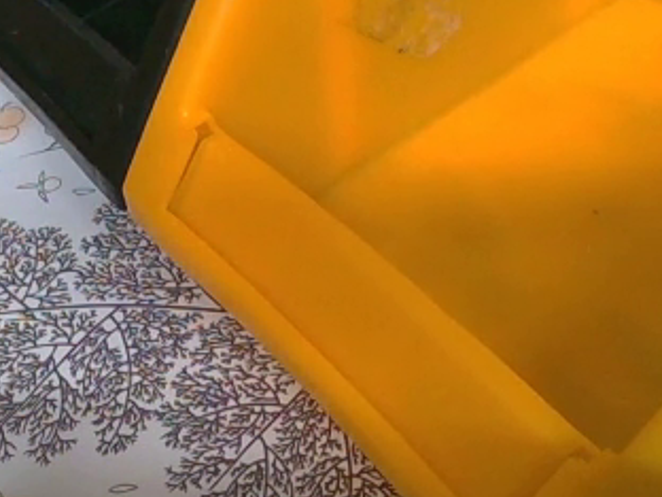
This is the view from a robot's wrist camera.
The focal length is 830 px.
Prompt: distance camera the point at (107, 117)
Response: 0.186 m

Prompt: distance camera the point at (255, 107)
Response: 0.177 m

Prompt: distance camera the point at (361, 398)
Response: 0.142 m

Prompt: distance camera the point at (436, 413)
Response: 0.133 m

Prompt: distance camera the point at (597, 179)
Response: 0.214 m

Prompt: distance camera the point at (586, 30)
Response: 0.250 m

